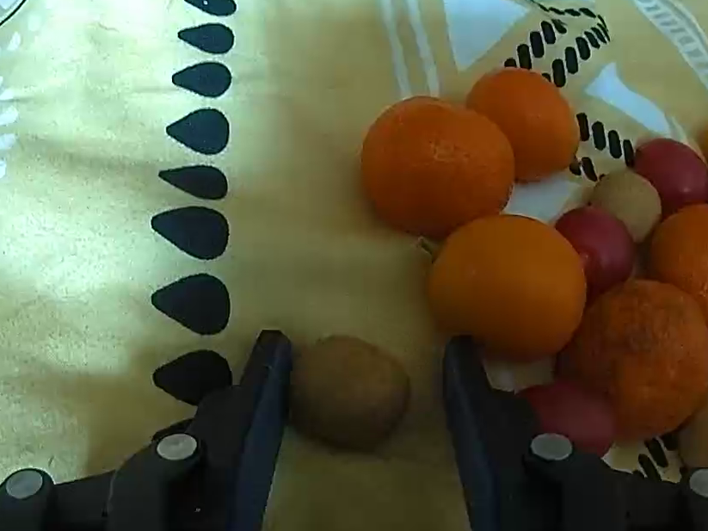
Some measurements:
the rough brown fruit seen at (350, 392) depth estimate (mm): 102
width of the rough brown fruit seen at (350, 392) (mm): 25
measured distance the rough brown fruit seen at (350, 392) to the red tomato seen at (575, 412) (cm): 5
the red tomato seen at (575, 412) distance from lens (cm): 11
